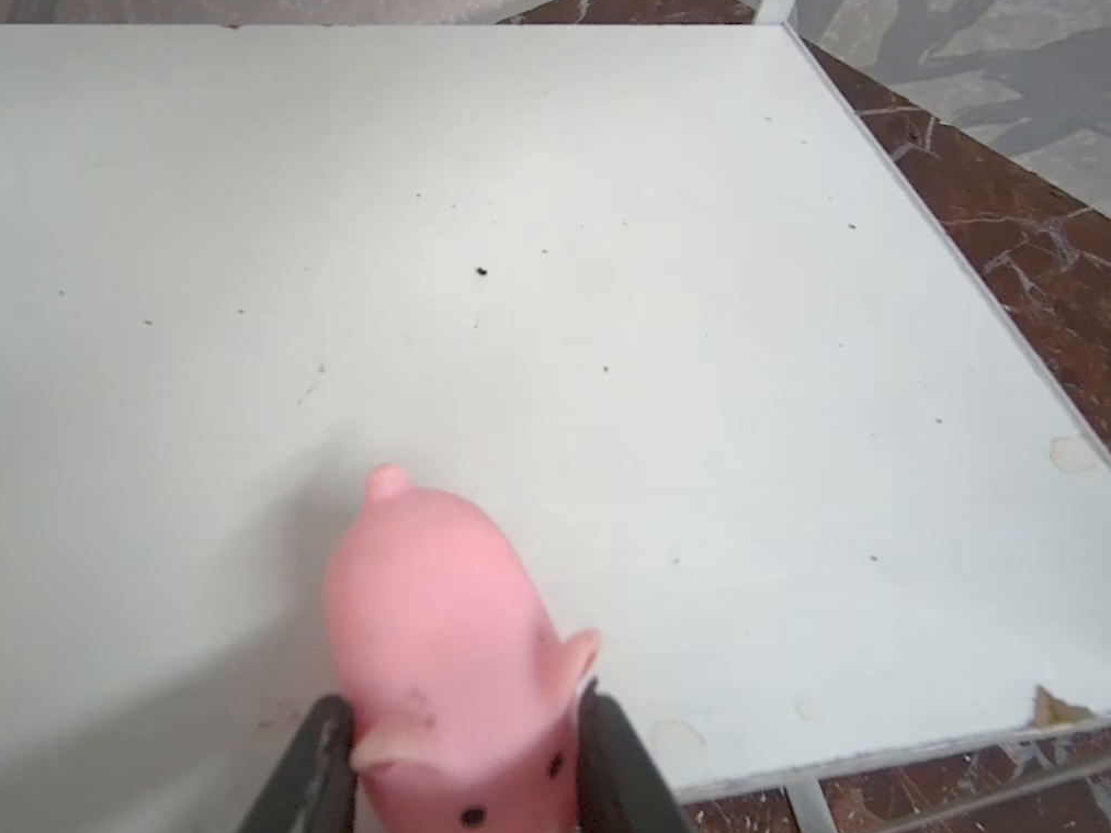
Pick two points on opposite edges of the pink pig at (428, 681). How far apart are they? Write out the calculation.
True size ≈ 3.0 cm
Edges: (335, 669), (574, 700)
Apparent size = √((574 - 335)² + (700 - 669)²) = 241 px
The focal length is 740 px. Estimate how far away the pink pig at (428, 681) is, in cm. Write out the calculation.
Depth = focal length × true size / apparent size = 740 × 3.0 / 241 = 9.2 cm
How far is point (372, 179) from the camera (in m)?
0.183
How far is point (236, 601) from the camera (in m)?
0.118
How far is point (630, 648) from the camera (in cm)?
11.9
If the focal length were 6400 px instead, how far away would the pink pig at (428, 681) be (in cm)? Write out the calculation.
Depth = focal length × true size / apparent size = 6400 × 3.0 / 241 = 79.7 cm
